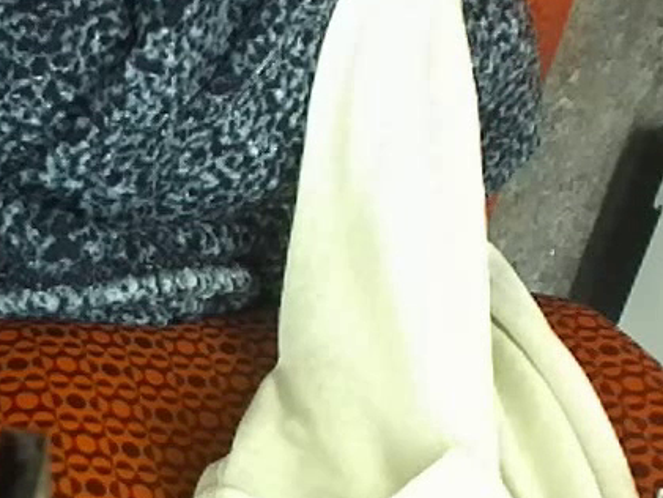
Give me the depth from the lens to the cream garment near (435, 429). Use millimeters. 643 mm
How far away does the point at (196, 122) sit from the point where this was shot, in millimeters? 699 mm
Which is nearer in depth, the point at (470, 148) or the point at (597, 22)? The point at (470, 148)
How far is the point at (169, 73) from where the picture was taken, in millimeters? 659 mm
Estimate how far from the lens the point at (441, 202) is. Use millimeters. 705 mm
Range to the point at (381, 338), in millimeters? 680 mm
